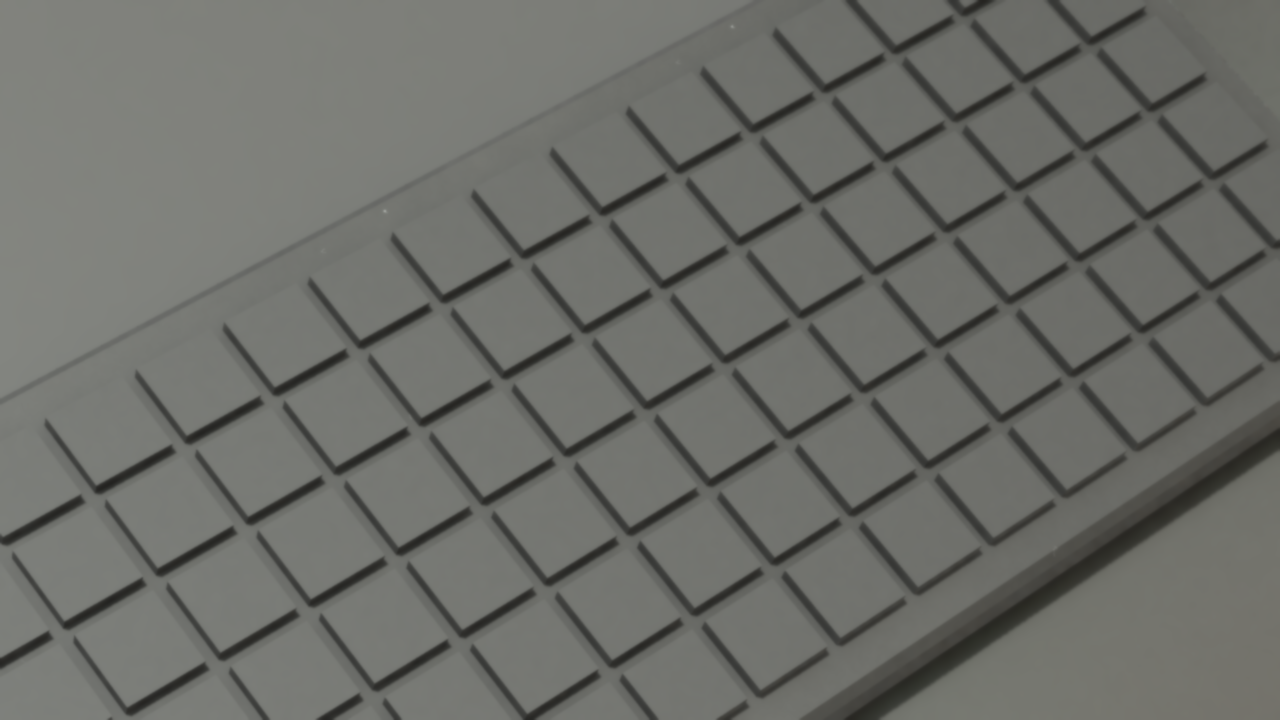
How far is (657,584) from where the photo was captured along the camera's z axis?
601mm

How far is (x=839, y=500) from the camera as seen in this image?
61.7cm

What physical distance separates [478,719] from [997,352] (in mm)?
130

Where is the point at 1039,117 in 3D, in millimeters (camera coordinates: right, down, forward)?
(80, -48, 670)

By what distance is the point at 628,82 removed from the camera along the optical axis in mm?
657

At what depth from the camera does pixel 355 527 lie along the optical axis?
0.591m

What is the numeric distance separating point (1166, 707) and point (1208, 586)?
0.029 metres

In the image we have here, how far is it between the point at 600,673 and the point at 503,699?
0.018 metres

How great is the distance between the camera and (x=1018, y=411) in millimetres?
637

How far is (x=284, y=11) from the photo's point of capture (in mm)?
666

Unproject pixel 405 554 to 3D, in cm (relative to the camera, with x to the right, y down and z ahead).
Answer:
(-4.1, 3.4, 59.4)

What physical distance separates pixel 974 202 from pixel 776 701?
11.7cm

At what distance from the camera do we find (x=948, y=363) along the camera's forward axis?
0.639m

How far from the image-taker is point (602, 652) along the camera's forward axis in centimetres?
59.0

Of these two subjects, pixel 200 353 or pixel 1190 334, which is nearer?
pixel 200 353

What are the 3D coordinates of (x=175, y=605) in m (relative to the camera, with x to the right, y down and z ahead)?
(-0.080, 0.042, 0.580)

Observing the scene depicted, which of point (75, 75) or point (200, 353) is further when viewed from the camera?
point (75, 75)

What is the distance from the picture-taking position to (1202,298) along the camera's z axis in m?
0.659

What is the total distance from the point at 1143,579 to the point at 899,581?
0.184 ft

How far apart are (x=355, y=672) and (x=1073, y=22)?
8.39 inches
